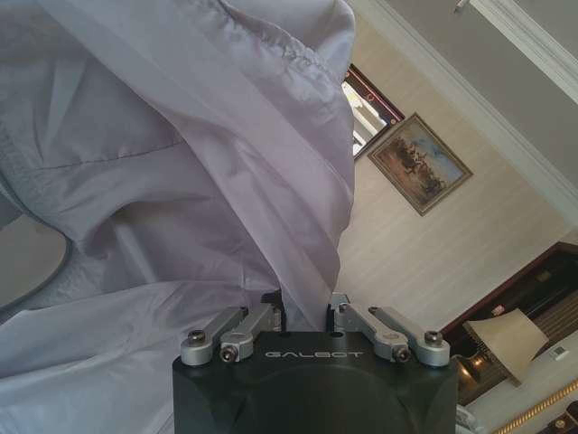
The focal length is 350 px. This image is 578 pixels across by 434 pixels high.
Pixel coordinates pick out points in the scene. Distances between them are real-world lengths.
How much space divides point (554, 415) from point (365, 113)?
271.3 centimetres

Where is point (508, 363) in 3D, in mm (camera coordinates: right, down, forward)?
(1283, 824, 2011)

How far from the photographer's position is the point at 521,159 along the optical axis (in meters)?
3.250

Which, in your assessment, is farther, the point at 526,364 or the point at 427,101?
the point at 427,101

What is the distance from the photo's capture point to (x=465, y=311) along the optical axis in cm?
340.4

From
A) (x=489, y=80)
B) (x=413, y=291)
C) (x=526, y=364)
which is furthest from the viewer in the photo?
(x=413, y=291)

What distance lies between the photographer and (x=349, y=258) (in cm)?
363.1

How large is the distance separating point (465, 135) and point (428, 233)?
3.279 feet

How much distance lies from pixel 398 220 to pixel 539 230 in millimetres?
1261

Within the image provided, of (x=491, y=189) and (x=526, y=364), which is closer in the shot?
(x=526, y=364)

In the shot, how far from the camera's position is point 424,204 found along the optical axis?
3.452m

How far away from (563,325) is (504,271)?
1119 mm

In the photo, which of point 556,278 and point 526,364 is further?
point 556,278

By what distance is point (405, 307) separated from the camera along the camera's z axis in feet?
11.427

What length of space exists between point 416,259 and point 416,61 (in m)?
1.931

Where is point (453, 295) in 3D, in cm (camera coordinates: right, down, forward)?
(165.5, 73.9, 344.4)

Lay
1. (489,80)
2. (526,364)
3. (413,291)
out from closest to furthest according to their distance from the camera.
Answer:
(526,364)
(489,80)
(413,291)

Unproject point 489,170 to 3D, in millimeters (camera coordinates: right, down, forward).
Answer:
(1930, -466, 3317)

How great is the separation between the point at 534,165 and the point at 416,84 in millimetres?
1314

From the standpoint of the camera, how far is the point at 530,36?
7.554 feet

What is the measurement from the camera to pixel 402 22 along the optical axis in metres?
3.367

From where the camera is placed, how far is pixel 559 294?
3.065m

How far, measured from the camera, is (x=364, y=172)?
140.46 inches
